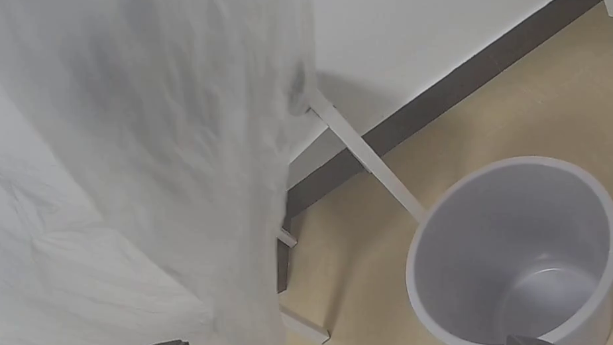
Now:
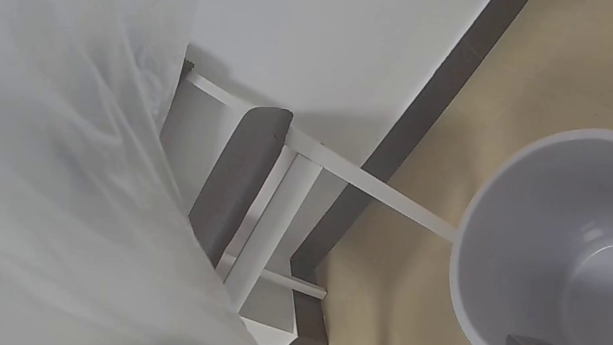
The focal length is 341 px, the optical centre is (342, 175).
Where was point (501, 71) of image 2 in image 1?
[514, 88]
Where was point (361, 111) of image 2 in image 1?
[376, 85]
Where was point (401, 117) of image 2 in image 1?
[410, 102]
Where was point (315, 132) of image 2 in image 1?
[330, 93]
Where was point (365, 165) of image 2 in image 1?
[366, 136]
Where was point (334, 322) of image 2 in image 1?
[297, 270]
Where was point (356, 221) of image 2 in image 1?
[341, 185]
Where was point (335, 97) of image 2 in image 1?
[355, 67]
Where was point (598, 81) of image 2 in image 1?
[595, 125]
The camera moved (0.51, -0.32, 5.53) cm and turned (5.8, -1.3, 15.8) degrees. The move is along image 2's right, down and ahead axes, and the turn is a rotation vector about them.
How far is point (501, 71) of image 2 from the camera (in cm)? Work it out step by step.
Match in image 1: (514, 88)
Lens distortion: too large to triangulate
Estimated depth ≈ 78.2 cm
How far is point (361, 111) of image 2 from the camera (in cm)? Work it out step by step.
Match in image 1: (376, 85)
Lens distortion: small
With the camera's turn undone = (376, 85) rotated by (-5.8, 1.3, -15.8) degrees = (362, 114)
Disparity in y = 114 − 111 = 3 px, too small to triangulate
Estimated depth ≈ 86.8 cm
